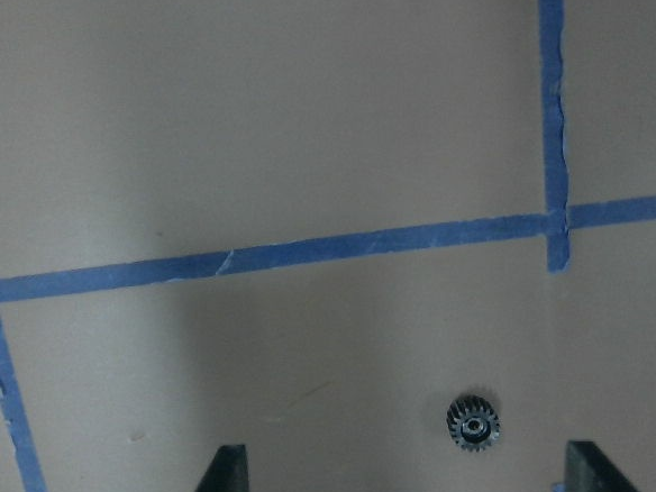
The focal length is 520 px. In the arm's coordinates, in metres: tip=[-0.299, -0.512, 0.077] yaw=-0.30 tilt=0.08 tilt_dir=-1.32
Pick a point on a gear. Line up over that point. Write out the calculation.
Gear: at (473, 421)
Spot straight below the gripper: (385, 369)
Gap right in the image ≈ 0.039 m
Gap up in the image ≈ -0.026 m
Image right, in the arm's axes = (cos(yaw), sin(yaw)) = (cos(-0.30), sin(-0.30)) = (0.955, -0.296)
Image up, in the arm's axes = (-sin(yaw), cos(yaw)) = (0.296, 0.955)
Move = gap right × image right + gap up × image up = 0.039 × (0.955, -0.296) + (-0.026) × (0.296, 0.955) = (0.030, -0.036) m
New position = tip + move = (-0.299, -0.512) + (0.030, -0.036) = (-0.269, -0.548) m
Length of the move = √(0.030² + (-0.036)²) = 0.047 m
Lined up already (within 0.02 m)? 0.047 ≥ 0.02, so no
